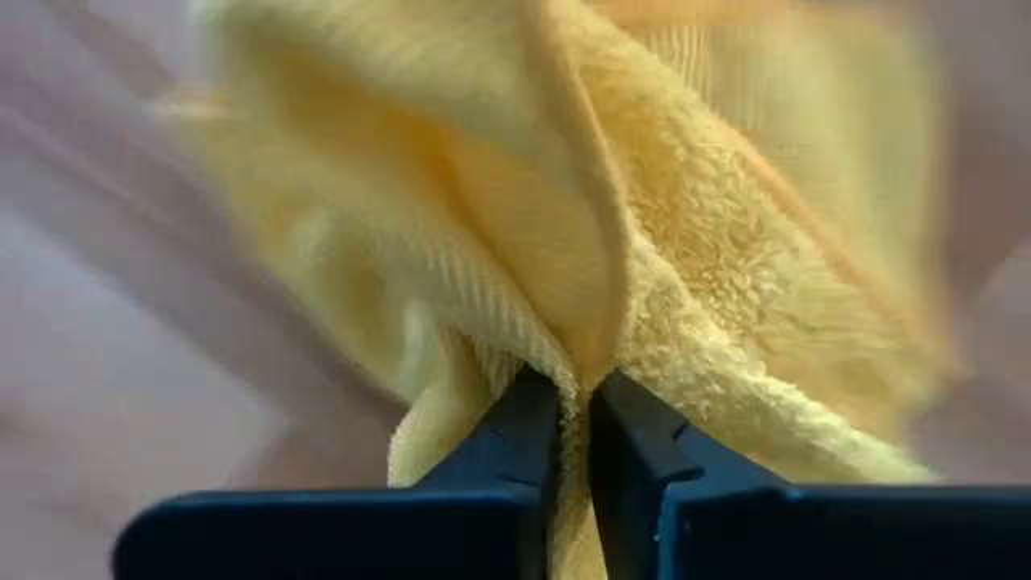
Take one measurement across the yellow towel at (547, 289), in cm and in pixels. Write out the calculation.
Actual span: about 15.9 cm
Edges: (290, 289), (938, 289)
Span in pixels = 938 - 290 = 648 px
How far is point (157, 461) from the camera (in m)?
0.140
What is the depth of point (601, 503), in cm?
8.6
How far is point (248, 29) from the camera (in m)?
0.112
